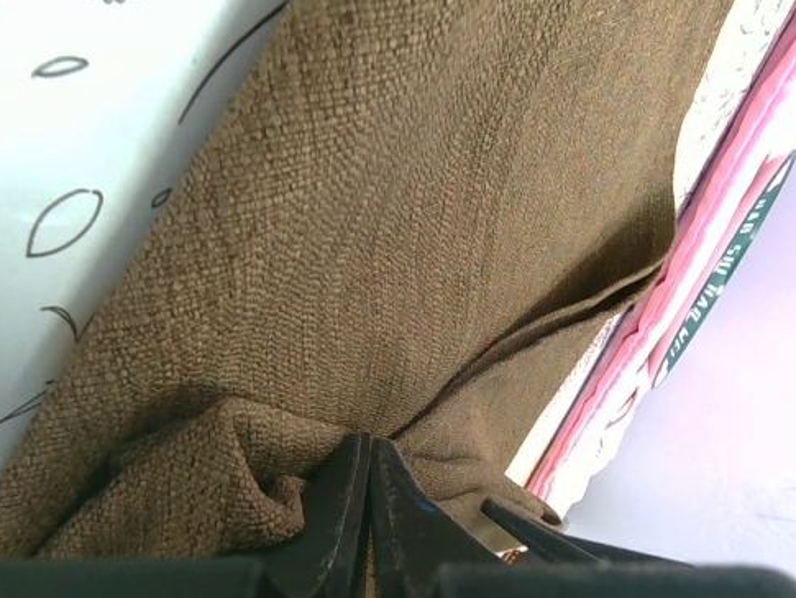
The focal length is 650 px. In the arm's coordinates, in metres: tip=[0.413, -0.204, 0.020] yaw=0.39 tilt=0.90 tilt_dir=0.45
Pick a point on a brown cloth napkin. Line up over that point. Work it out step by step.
Brown cloth napkin: pixel (427, 199)
Going straight down, the gripper lands at: (360, 444)
Gap right in the picture ≈ 0.023 m
Gap up in the picture ≈ 0.053 m
Picture right, in the arm's axes = (cos(yaw), sin(yaw)) = (cos(0.39), sin(0.39)) = (0.925, 0.380)
Picture up, in the arm's axes = (-sin(yaw), cos(yaw)) = (-0.380, 0.925)
Move = gap right * picture right + gap up * picture up = 0.023 * (0.925, 0.380) + 0.053 * (-0.380, 0.925) = (0.001, 0.058) m
New position = tip + move = (0.413, -0.204) + (0.001, 0.058) = (0.414, -0.146) m
Length of the move = sqrt(0.001^2 + 0.058^2) = 0.058 m
Lined up already (within 0.02 m)? 0.058 >= 0.02, so no
